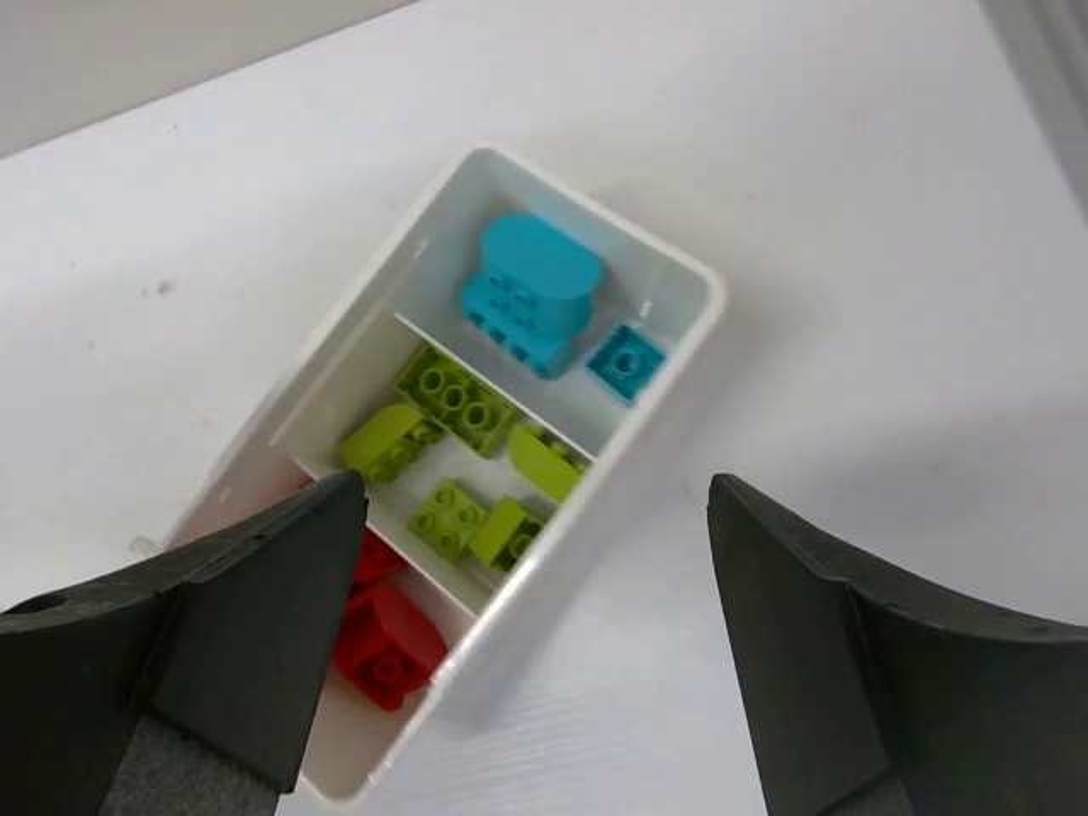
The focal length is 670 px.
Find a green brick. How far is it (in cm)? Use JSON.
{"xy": [454, 400], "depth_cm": 36.1}
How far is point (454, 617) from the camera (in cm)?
34.9
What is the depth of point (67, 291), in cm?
44.9
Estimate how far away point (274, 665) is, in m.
0.10
